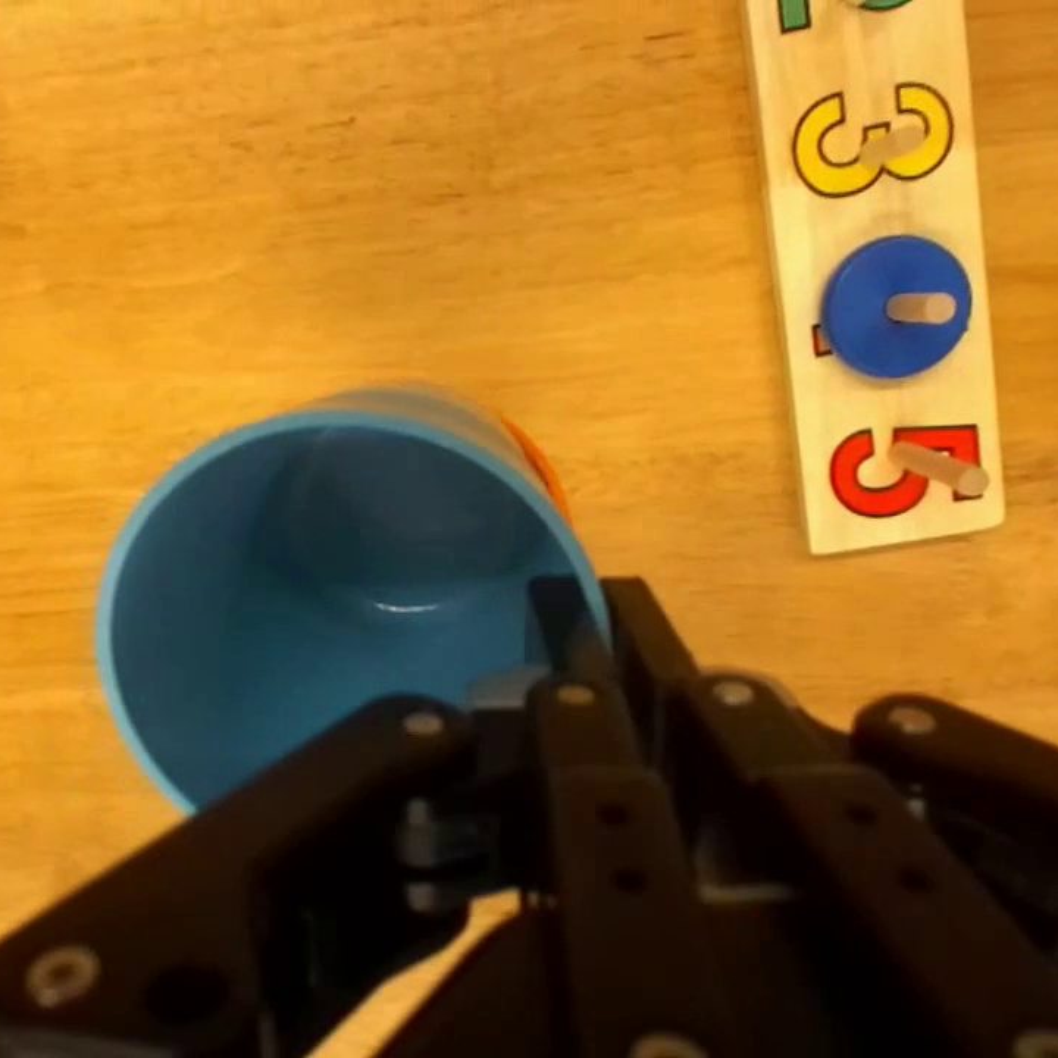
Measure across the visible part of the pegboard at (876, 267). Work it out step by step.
Real size: about 5.6 cm
Edges: (775, 279), (983, 255)
Size in pixels = sqrt((983 - 775)^2 + (279 - 255)^2) = 209 px
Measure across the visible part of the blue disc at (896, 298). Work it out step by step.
Real size: about 3.9 cm
Edges: (896, 235), (896, 379)
Size in pixels = 379 - 235 = 144 px
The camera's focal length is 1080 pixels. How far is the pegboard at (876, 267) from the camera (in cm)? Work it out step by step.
Depth = focal length * real size / size in pixels = 1080 * 5.6 / 209 = 28.9 cm
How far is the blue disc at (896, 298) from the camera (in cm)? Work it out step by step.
Depth = focal length * real size / size in pixels = 1080 * 3.9 / 144 = 29.2 cm
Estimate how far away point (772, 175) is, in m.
0.299
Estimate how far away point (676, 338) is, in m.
0.319
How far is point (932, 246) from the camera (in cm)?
29.3
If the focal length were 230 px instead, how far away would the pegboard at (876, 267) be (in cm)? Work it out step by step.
Depth = focal length * real size / size in pixels = 230 * 5.6 / 209 = 6.2 cm
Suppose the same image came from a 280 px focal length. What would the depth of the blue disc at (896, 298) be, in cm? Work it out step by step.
Depth = focal length * real size / size in pixels = 280 * 3.9 / 144 = 7.6 cm
